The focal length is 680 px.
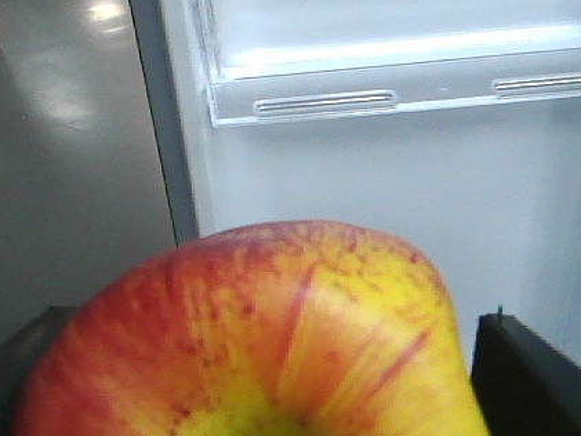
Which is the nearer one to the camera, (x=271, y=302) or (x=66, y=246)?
(x=271, y=302)

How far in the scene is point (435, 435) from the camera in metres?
0.08

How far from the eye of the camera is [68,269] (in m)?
2.03

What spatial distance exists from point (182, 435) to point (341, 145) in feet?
1.36

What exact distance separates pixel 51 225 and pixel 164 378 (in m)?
2.25

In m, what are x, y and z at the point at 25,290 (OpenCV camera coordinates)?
(-0.745, 0.203, 1.934)

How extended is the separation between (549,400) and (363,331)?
2.9 cm

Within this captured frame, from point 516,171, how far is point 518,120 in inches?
1.76

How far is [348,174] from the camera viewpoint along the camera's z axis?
1.647ft

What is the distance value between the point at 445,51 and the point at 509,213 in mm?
162

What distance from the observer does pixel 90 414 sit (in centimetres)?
9.4

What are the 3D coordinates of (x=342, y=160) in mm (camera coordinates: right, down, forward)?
(38, -42, 495)

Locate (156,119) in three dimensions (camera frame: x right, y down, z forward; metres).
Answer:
(-0.091, -0.067, 0.461)

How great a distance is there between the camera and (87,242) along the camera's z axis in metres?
2.13

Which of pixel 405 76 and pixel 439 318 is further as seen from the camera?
pixel 405 76

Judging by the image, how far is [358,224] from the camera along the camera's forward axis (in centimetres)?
53.0

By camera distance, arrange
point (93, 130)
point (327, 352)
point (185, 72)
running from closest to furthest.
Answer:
point (327, 352) → point (185, 72) → point (93, 130)

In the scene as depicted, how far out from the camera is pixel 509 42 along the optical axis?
0.44 meters

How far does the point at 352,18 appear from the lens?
0.43 metres

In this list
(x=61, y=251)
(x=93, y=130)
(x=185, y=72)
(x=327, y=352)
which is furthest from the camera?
(x=93, y=130)

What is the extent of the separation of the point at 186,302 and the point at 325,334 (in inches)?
0.69

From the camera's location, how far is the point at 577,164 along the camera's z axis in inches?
20.21

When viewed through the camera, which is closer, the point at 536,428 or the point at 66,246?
the point at 536,428
